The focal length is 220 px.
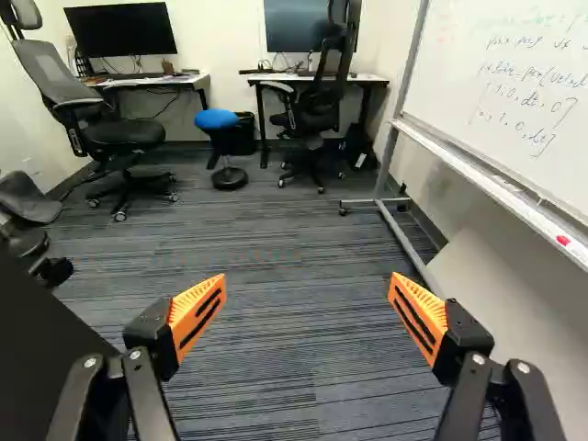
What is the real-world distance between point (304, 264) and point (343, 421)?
2.435ft

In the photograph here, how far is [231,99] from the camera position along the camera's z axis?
2397mm

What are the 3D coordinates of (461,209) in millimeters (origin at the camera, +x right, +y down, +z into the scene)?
(895, -119, 1209)

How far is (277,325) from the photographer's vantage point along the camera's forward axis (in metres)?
1.03

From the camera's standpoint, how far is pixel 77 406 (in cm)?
8.0

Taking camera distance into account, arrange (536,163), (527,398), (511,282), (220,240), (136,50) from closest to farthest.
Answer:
(527,398) < (536,163) < (511,282) < (220,240) < (136,50)

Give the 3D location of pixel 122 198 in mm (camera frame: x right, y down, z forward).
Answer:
(-1410, -247, 1700)

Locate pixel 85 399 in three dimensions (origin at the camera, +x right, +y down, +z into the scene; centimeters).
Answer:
(-8.7, 6.8, 8.4)

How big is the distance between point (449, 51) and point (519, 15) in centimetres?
29.8

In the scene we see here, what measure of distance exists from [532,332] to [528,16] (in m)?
0.97

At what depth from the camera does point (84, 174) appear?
6.874 feet

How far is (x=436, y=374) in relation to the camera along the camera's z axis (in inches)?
4.61

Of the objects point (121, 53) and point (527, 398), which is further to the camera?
point (121, 53)

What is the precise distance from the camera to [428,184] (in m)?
1.49

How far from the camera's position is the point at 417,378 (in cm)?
86.5

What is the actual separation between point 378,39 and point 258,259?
2.45 meters

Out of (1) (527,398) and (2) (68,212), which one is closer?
(1) (527,398)

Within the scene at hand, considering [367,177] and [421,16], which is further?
[367,177]

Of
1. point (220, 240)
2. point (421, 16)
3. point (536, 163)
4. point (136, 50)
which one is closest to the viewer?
point (536, 163)

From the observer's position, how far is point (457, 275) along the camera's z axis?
1044mm

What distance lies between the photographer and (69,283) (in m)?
1.17

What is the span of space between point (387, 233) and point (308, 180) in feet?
3.09

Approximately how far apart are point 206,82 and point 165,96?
50.9cm
